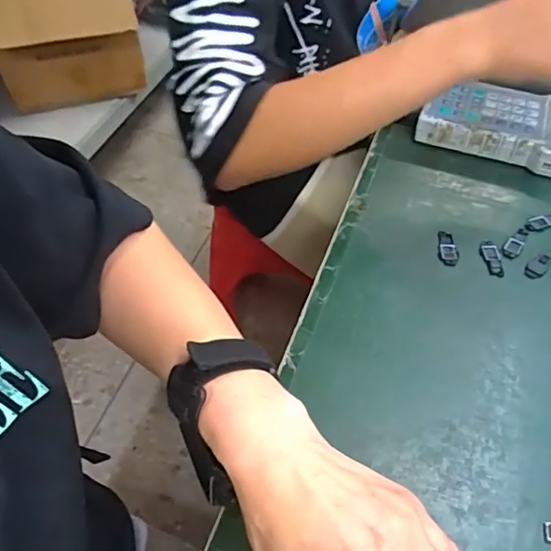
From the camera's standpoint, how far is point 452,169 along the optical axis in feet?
1.77

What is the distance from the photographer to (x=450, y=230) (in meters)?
0.48

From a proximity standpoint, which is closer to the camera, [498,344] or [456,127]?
[498,344]

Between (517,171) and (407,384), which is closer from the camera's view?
(407,384)

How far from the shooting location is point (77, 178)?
346mm

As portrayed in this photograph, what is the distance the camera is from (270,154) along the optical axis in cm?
54.6

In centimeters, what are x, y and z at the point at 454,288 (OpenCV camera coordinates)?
(15.3, 1.2, 43.6)

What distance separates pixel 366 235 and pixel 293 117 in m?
0.14

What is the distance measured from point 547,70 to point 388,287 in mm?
219

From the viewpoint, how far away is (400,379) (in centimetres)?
37.7

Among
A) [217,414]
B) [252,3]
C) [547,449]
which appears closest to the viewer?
[217,414]

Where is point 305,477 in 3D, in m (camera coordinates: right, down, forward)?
(0.015, 0.100, 0.246)

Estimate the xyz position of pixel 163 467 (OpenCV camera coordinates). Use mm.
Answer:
(-228, 396, 1040)

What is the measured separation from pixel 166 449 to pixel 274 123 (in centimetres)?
78.5

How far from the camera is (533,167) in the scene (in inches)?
20.91

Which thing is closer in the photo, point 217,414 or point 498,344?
point 217,414

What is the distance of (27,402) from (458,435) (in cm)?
27.1

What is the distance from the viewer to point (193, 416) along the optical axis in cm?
28.9

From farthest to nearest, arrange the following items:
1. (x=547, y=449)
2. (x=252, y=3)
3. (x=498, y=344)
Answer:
(x=252, y=3) > (x=498, y=344) > (x=547, y=449)

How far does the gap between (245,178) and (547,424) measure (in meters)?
0.37

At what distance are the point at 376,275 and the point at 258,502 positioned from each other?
0.25 metres

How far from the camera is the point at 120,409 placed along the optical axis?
1.14m

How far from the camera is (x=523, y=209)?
495 mm
